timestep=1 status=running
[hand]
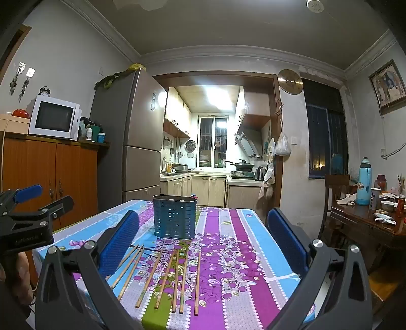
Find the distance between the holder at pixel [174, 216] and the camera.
0.49m

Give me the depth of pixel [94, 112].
1.20m

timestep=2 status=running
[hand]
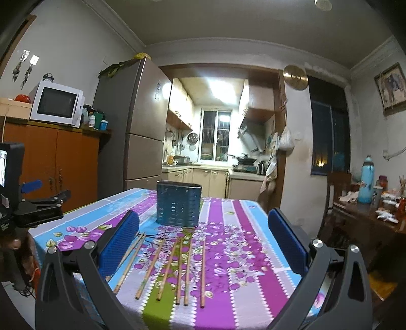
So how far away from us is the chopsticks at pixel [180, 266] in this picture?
0.28m

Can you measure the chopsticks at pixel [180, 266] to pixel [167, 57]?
2.23m

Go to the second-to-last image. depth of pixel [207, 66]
1.66m

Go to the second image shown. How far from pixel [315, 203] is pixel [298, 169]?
0.51m

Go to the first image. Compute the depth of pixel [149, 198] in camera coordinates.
1.38m

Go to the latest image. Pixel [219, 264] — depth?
0.30m

